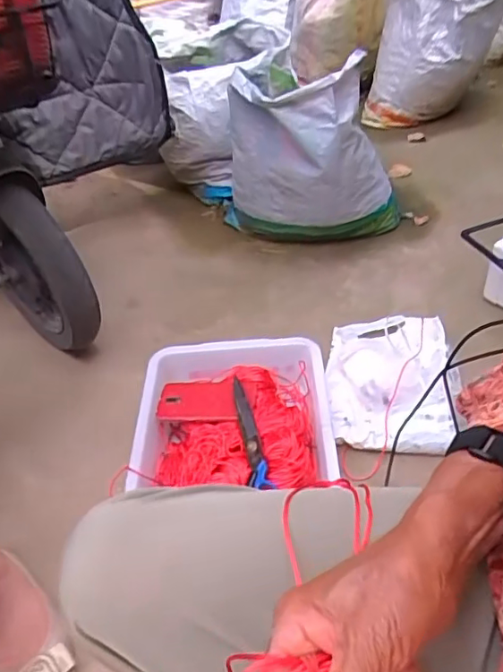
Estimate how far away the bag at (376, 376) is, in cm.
99.4
